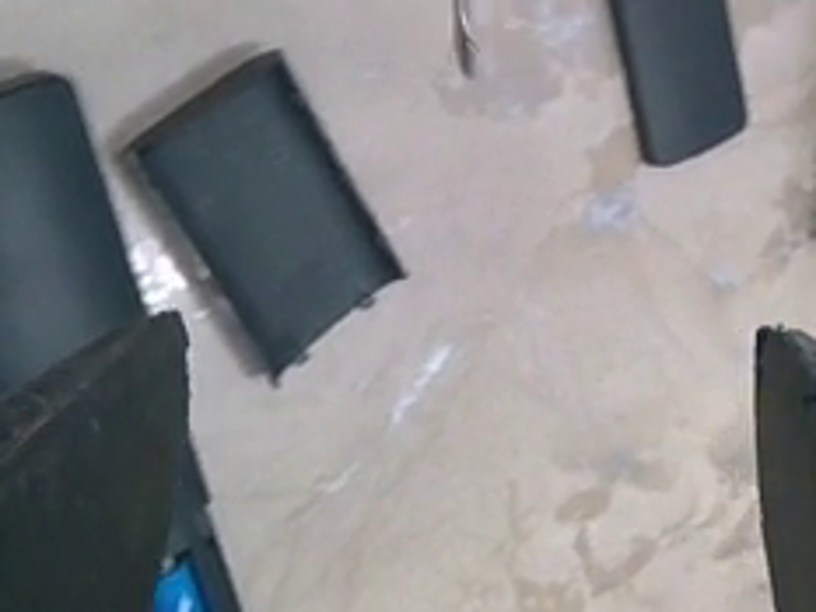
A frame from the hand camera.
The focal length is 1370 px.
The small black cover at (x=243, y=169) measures 3.6 cm across.
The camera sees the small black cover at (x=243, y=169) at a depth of 28.4 cm.
